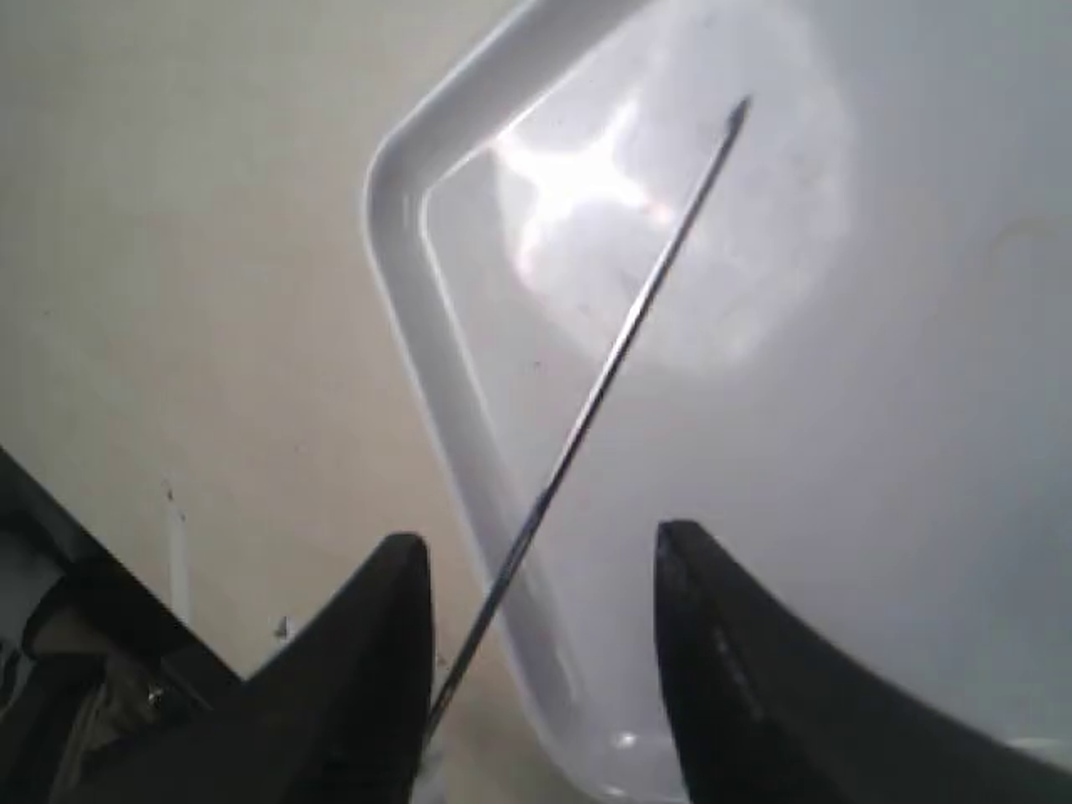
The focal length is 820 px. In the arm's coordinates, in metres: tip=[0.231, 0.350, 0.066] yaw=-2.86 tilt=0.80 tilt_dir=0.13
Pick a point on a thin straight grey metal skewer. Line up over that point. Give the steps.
Thin straight grey metal skewer: at (734, 121)
Spot straight below the gripper: (798, 472)
Gap right in the picture ≈ -0.022 m
Gap up in the picture ≈ 0.070 m
Picture right, in the arm's axes = (cos(yaw), sin(yaw)) = (cos(-2.86), sin(-2.86)) = (-0.961, -0.278)
Picture up, in the arm's axes = (-sin(yaw), cos(yaw)) = (0.278, -0.961)
Move = gap right × picture right + gap up × picture up = -0.022 × (-0.961, -0.278) + 0.070 × (0.278, -0.961) = (0.041, -0.061) m
Goal = tip + move = (0.231, 0.350) + (0.041, -0.061) = (0.272, 0.289) m
Distance to move = √(0.041² + (-0.061)²) = 0.073 m
Lined up already (within 0.02 m)? 0.073 ≥ 0.02, so no
